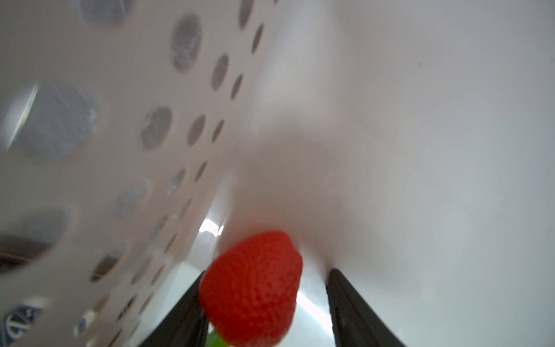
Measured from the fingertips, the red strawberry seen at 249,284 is 2.5 centimetres away.
